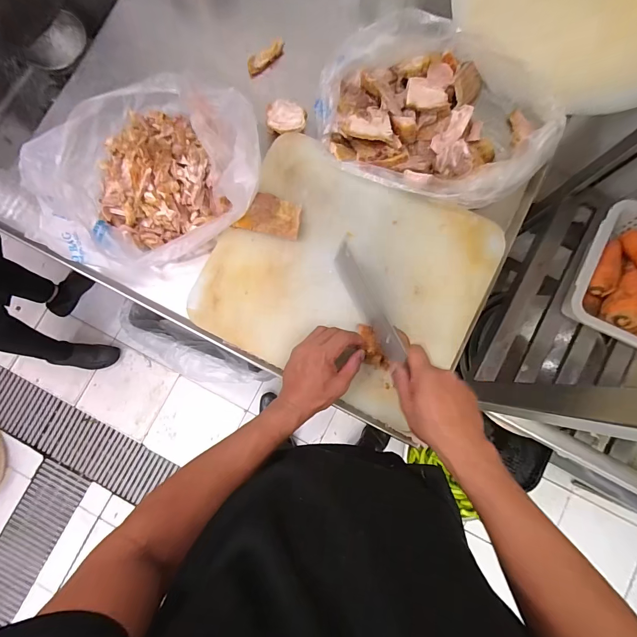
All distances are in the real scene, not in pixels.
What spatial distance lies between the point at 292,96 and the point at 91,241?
0.421 metres

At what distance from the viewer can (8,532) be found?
1.250m

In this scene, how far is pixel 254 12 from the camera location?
71.9 cm

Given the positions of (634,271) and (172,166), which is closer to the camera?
(172,166)

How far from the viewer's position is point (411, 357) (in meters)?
0.430

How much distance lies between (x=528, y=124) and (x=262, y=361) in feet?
1.890

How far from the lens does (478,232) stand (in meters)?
0.554

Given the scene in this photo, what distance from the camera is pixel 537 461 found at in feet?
3.178

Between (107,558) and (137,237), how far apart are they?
1.366ft

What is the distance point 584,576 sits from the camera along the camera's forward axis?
0.303 meters

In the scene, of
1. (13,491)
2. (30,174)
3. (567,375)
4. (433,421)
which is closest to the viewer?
(433,421)

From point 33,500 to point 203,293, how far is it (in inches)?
55.28

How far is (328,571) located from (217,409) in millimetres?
1242

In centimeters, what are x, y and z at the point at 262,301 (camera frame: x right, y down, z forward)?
(-8.5, -2.5, 53.2)

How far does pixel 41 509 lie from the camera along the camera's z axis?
4.273ft

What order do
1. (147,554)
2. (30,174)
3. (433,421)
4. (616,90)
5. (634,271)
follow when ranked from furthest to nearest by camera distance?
(634,271), (616,90), (30,174), (433,421), (147,554)

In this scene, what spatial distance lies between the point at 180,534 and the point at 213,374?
0.757 metres

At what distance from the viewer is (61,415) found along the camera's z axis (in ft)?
4.338

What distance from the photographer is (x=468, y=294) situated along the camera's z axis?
1.751 ft

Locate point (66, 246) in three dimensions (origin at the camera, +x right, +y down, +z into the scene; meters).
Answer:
(-0.335, -0.094, 0.459)

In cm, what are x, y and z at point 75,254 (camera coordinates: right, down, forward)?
(-33.0, -8.6, 47.0)

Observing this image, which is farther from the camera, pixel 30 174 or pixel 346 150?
pixel 346 150
